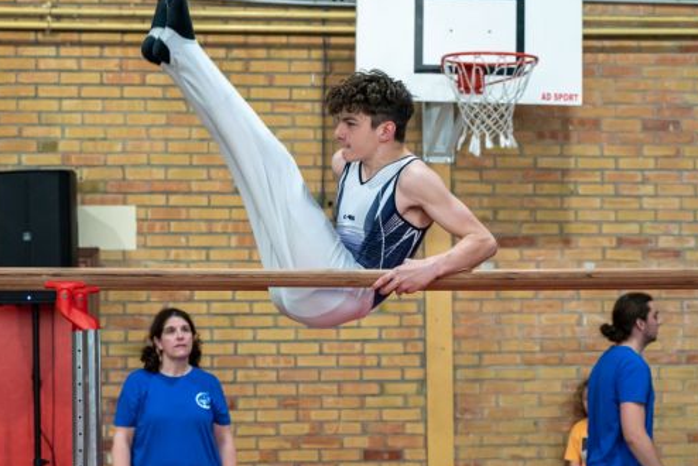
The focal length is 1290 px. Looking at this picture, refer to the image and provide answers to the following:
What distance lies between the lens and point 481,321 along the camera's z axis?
729 centimetres

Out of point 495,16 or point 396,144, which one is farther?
point 495,16

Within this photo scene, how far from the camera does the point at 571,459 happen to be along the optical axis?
7.10 metres

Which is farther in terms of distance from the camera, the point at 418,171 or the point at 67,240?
the point at 67,240

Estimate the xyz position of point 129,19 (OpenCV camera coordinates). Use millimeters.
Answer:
(-1212, -1181, 7082)

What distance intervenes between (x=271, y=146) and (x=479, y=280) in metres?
0.84

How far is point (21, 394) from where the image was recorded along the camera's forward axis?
22.9ft

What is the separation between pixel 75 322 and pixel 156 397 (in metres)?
1.26

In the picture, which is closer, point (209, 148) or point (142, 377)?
point (142, 377)

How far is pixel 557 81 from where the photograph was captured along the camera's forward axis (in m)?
6.87

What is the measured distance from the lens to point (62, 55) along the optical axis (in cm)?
709

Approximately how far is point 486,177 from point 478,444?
151cm

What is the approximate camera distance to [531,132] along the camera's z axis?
735cm

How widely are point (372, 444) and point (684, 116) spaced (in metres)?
2.60

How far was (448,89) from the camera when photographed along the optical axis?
22.1ft

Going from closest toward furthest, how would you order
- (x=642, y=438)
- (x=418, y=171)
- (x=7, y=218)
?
(x=418, y=171) → (x=642, y=438) → (x=7, y=218)

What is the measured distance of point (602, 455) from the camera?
5.51 m

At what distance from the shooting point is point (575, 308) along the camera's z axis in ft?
24.1

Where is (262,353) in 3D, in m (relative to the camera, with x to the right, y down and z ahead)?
(-0.48, 0.67, 7.15)

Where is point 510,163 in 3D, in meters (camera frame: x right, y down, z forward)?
(0.92, -0.40, 7.35)

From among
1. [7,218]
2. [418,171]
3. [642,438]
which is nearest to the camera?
[418,171]

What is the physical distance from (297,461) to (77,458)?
3.00m

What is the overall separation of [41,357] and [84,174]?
1040 millimetres
